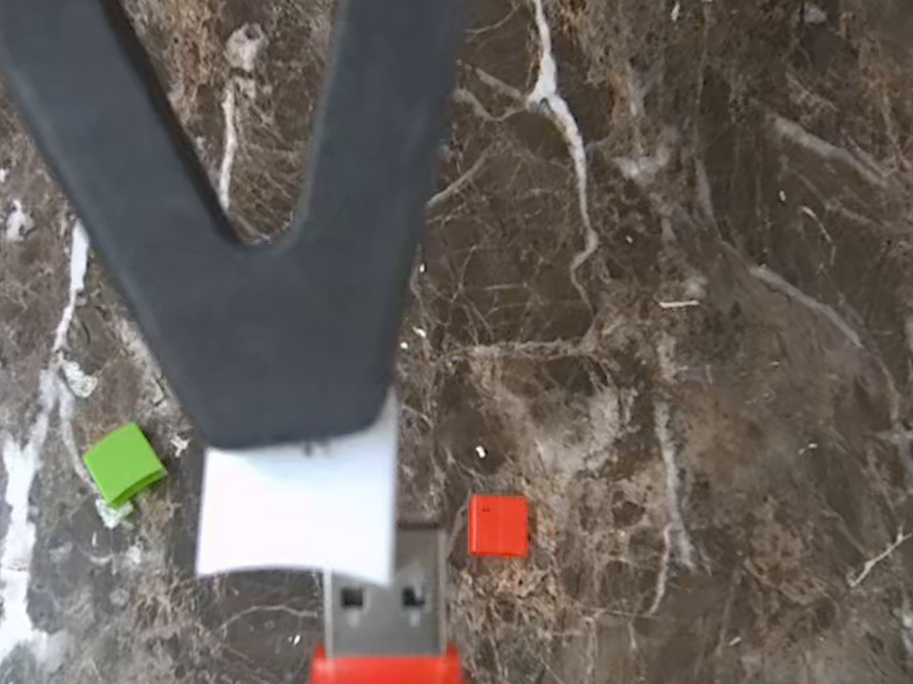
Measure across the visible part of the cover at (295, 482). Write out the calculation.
True size ≈ 1.7 cm
Endpoints: (204, 479), (396, 487)
Apparent size = sqrt((396 - 204)^2 + (487 - 479)^2) = 192 px
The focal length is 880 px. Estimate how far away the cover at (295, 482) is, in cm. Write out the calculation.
Distance = focal length * true size / apparent size = 880 * 1.7 / 192 = 7.8 cm
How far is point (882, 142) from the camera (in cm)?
30.2
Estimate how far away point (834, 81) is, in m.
0.307
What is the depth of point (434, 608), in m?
0.091
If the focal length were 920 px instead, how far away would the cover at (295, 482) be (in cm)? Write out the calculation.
Distance = focal length * true size / apparent size = 920 * 1.7 / 192 = 8.1 cm
